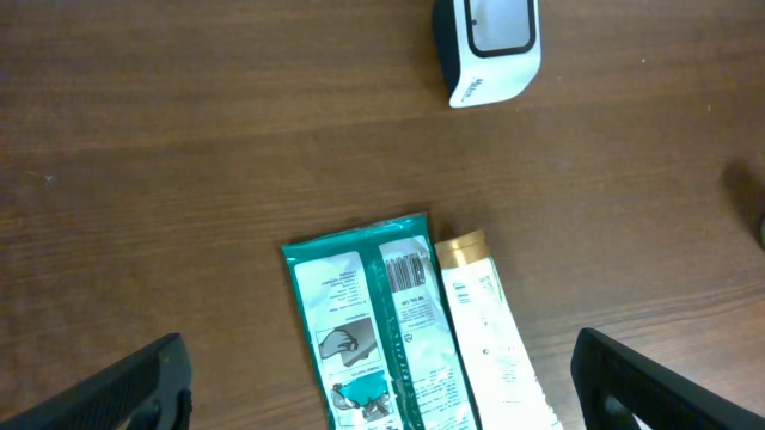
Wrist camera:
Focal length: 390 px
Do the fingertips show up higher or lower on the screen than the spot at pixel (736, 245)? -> lower
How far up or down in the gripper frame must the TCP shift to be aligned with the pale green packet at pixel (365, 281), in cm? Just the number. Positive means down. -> +14.2
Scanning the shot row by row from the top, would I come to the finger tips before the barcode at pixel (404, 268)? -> no
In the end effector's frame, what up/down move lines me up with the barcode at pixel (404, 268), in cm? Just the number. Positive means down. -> +13.7
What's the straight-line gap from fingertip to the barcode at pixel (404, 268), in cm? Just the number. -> 27.9
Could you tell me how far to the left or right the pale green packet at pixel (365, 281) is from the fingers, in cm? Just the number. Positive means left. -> +1.8
